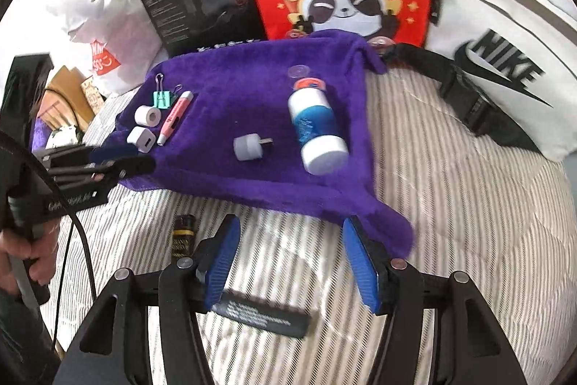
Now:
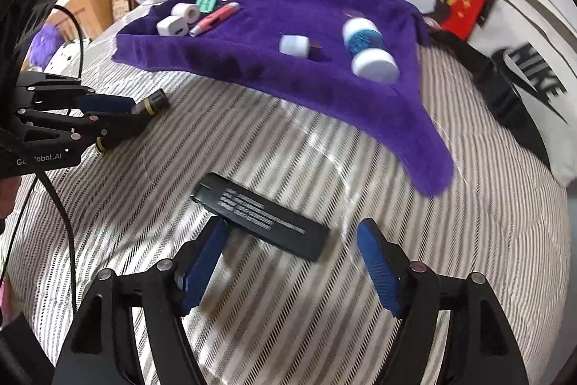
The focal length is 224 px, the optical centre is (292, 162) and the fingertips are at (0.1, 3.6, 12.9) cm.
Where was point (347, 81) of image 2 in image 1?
[300, 196]
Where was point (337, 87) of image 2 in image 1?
[294, 200]
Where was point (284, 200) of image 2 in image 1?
[273, 297]
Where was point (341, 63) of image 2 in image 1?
[292, 160]
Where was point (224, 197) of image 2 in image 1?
[229, 308]
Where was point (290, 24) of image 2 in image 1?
[243, 104]
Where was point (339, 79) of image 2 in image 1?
[294, 195]
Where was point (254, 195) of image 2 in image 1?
[249, 302]
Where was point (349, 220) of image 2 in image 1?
[326, 300]
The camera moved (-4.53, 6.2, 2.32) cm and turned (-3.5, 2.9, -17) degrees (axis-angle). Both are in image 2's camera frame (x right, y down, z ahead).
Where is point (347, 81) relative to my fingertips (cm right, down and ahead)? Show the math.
Same point in image 1: (300, 196)
Lens distortion: small
Without the rotation = (300, 196) rotated by (3.5, -2.9, 17) degrees = (281, 182)
Disparity in y = 182 − 81 = 101 px
Pixels from centre = 182 − 162 = 20 px
Depth = (focal length × move down − pixels from centre × move ahead) ÷ disparity = (224 × 6.2 − 20 × 2.32) ÷ 101 = (1388.8 − 46.4) ÷ 101 = 1342.4 ÷ 101 = 13.3 cm
Right of the camera ≈ 3.5 cm
Down from the camera ≈ -5.1 cm
Offset = (right, down, depth) − fingertips = (3.5, -5.1, 13.3) − (0.1, 3.6, 12.9) = (3.4, -8.7, 0.4) cm
Between the fingers? no
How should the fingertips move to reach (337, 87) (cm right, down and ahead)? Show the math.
Same point in image 1: (294, 200)
Lens distortion: small
Without the rotation = (294, 200) rotated by (3.5, -2.9, 17) degrees = (274, 184)
Disparity in y = 184 − 87 = 97 px
Pixels from centre = 184 − 162 = 22 px
Depth = (focal length × move down − pixels from centre × move ahead) ÷ disparity = (224 × 6.2 − 22 × 2.32) ÷ 97 = (1388.8 − 51.04) ÷ 97 = 1337.76 ÷ 97 = 13.8 cm
Right of the camera ≈ 2.9 cm
Down from the camera ≈ -4.8 cm
Offset = (right, down, depth) − fingertips = (2.9, -4.8, 13.8) − (0.1, 3.6, 12.9) = (2.8, -8.4, 0.9) cm
Between the fingers? no
